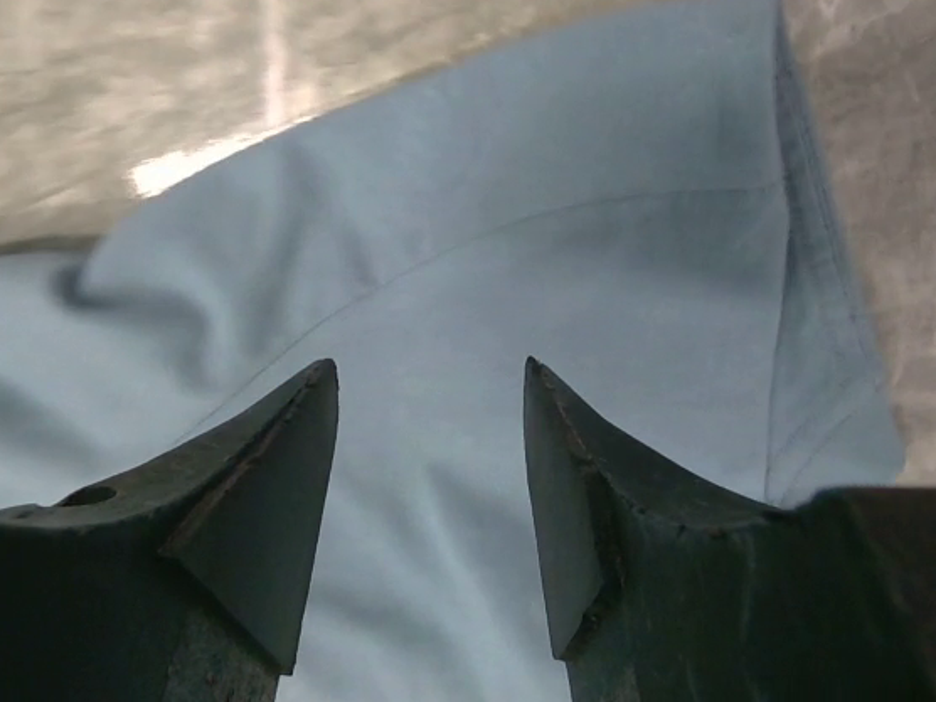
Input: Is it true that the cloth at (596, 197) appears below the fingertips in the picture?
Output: no
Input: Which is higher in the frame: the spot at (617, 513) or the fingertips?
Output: the fingertips
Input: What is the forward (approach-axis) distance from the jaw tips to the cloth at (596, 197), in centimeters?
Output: approx. 5.5 cm
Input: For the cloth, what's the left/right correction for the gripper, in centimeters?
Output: 4.4 cm to the right
